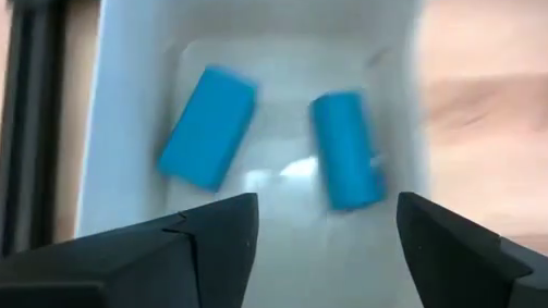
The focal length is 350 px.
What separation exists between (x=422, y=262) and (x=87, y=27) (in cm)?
24.1

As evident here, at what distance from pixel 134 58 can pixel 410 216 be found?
0.136 meters

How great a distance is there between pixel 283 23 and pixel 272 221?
0.117 m

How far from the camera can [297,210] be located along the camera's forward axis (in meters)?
0.206

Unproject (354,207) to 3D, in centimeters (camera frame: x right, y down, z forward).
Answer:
(4.3, 2.9, 18.8)

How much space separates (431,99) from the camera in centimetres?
22.0

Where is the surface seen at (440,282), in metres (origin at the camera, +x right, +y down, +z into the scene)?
(0.038, 0.029, 0.079)

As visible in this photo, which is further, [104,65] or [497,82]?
[497,82]

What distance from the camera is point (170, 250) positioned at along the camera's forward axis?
58 millimetres

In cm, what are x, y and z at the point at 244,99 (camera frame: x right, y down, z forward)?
(-1.5, -2.9, 18.7)

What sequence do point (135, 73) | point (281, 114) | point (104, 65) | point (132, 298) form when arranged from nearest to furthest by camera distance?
1. point (132, 298)
2. point (104, 65)
3. point (135, 73)
4. point (281, 114)

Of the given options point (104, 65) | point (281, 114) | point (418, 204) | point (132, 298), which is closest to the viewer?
point (132, 298)

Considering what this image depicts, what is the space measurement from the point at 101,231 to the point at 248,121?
0.093 m

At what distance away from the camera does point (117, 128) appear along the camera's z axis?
0.496 feet

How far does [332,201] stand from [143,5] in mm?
136

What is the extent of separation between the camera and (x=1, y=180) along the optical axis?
7.64 inches

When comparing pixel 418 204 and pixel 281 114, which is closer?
pixel 418 204

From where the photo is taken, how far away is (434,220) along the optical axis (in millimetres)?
81

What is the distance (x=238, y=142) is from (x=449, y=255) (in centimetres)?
13.6

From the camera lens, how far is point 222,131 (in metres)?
0.187

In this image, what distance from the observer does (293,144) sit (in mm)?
214

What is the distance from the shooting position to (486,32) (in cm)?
23.1

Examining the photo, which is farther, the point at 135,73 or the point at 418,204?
the point at 135,73
